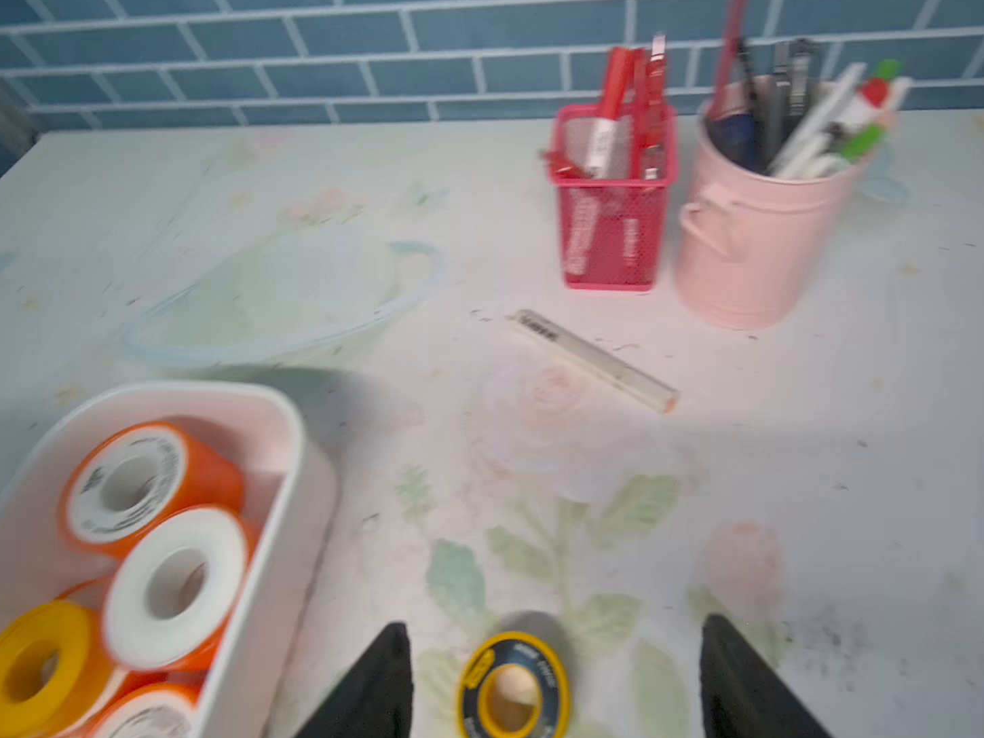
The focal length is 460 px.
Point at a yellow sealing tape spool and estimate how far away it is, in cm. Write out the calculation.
Pixel: (41, 675)
Endpoints: (9, 626), (59, 731)
Size in the image = √((59 − 9)² + (731 − 626)²) = 116 px
Physical size ≈ 6.0 cm
Distance = focal length × physical size / size in the image = 460 × 6.0 / 116 = 23.8 cm
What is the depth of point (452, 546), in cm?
27.9
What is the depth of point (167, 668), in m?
0.215
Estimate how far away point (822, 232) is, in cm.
26.9
